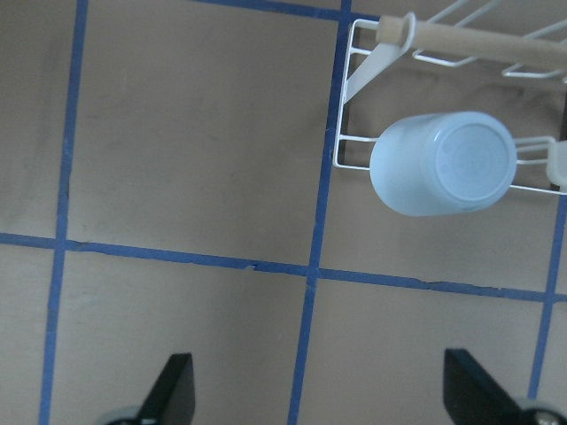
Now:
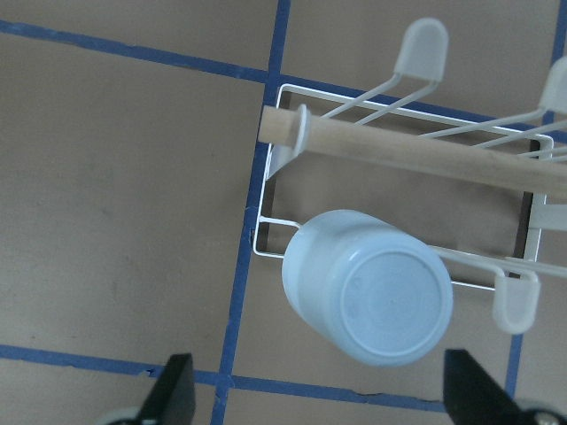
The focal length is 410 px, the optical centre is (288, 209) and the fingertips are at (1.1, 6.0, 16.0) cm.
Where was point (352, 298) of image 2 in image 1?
[443, 160]
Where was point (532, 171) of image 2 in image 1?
out of view
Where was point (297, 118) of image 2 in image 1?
[407, 21]
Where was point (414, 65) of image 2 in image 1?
out of view
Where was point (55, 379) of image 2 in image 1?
[180, 273]
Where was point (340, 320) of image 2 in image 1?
[436, 176]
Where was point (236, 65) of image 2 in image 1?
[313, 7]
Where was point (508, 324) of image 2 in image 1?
[559, 178]
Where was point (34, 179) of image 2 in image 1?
[154, 113]
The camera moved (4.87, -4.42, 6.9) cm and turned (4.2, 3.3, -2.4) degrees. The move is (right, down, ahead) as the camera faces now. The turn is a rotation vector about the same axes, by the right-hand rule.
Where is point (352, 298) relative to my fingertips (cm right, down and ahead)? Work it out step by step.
Same point in image 1: (443, 160)
Lens distortion: small
Without the rotation = (443, 160) rotated by (-4.2, -3.3, 2.4) degrees = (417, 197)
Disparity in y = 197 - 298 = -101 px
Pixels from centre = 197 - 209 = -12 px
Depth = (focal length × move down - pixels from centre × move ahead) / disparity = (410 × (-4.42) - (-12) × 6.9) / (-101) = (-1812.2 - (-82.8)) / (-101) = -1729.4 / (-101) = 17.1 cm
Right of the camera = (x - centre x) × depth / focal length = (352 - 288) × 17.1 / 410 = 2.7 cm
Down from the camera = (y - centre y) × depth / focal length = (298 - 209) × 17.1 / 410 = 3.7 cm
Offset = (right, down, depth) - fingertips = (2.7, 3.7, 17.1) - (1.1, 6.0, 16.0) = (1.6, -2.3, 1.1) cm
Would closing now pinch that exact spot? no
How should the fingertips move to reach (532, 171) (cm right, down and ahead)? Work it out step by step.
Same point in image 1: out of view, so can't triangulate
Estimated depth ≈ 16.0 cm
Right of the camera = (x - centre x) × depth / focal length = (532 - 288) × 16.0 / 410 = 9.5 cm
Down from the camera = (y - centre y) × depth / focal length = (171 - 209) × 16.0 / 410 = -1.5 cm
Offset = (right, down, depth) - fingertips = (9.5, -1.5, 16.0) - (1.1, 6.0, 16.0) = (8.4, -7.5, 0.0) cm
Would closing now pinch that exact spot? no
